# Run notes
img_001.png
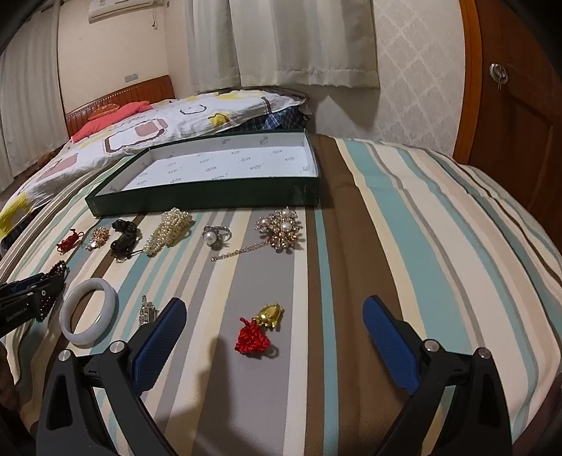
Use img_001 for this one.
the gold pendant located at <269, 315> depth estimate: 12.8 centimeters
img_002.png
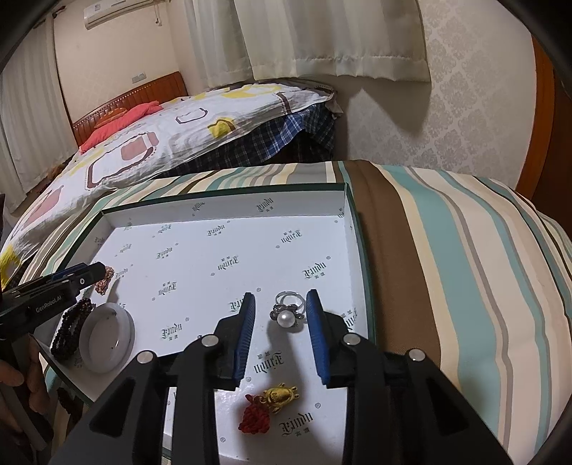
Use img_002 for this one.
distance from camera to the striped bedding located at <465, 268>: 13.4 centimeters
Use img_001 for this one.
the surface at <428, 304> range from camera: 12.8 centimeters
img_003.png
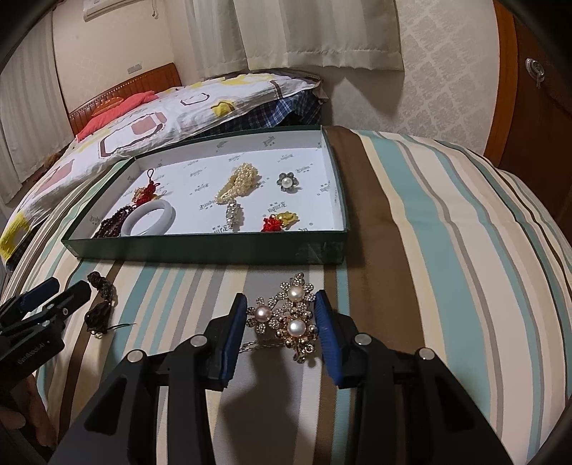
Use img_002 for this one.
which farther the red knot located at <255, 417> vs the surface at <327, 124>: The surface at <327, 124>
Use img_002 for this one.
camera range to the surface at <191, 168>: 56.8 centimeters
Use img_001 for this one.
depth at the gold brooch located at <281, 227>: 18.3 centimeters
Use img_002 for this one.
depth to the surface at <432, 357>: 9.7 centimeters
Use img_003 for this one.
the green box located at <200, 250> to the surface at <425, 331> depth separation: 4.5 centimeters
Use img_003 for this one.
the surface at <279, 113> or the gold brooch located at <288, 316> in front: The gold brooch located at <288, 316>
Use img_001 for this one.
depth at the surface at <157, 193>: 21.9 centimeters
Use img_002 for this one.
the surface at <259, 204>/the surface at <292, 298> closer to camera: The surface at <292, 298>
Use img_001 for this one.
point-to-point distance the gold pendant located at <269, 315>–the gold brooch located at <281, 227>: 7.7 centimeters
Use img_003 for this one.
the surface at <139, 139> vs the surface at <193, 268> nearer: The surface at <193, 268>
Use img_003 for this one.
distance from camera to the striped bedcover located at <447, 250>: 14.7 centimeters
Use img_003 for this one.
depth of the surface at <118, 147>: 49.9 centimeters
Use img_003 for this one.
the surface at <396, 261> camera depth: 14.8 centimeters
